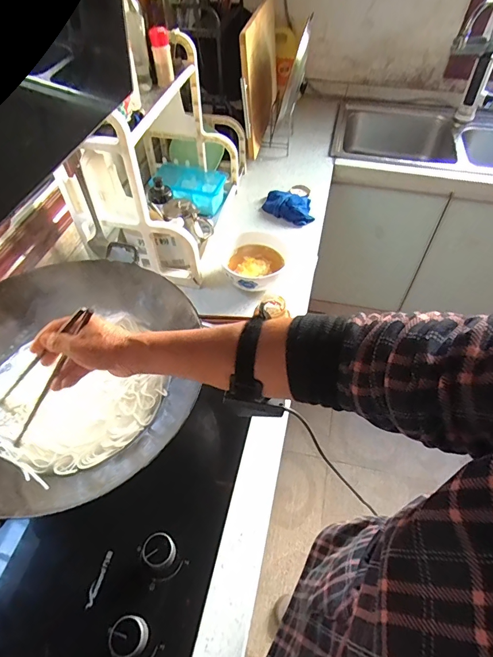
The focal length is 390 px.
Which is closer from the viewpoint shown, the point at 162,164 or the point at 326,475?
the point at 162,164

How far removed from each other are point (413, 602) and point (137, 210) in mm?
726

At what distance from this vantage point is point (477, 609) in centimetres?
19.9

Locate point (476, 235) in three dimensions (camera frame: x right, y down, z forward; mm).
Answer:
(785, -317, 1336)

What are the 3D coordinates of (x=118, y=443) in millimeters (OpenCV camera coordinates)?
(-177, 159, 540)

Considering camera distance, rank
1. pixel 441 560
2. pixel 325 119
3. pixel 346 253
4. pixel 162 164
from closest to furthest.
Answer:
pixel 441 560, pixel 162 164, pixel 325 119, pixel 346 253

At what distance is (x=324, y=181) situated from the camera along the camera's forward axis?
1.183m

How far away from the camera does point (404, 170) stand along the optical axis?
3.920 feet

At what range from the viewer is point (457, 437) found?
0.262 m

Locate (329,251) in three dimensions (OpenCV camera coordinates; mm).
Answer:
(327, -302, 1539)

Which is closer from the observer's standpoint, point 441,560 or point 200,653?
point 441,560

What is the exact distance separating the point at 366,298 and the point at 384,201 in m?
0.464

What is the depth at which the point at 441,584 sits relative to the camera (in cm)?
22.0

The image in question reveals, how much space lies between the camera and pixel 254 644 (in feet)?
3.486

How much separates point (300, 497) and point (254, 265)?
0.880 meters

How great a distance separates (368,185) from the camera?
1.266 m

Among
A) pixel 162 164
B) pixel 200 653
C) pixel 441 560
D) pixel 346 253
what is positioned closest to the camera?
pixel 441 560

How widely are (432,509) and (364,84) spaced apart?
5.328 feet

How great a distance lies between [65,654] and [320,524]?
903 millimetres

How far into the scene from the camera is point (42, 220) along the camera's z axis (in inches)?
30.82

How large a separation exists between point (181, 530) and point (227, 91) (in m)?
1.137

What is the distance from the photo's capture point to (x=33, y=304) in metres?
0.557

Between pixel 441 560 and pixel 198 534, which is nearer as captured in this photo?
pixel 441 560
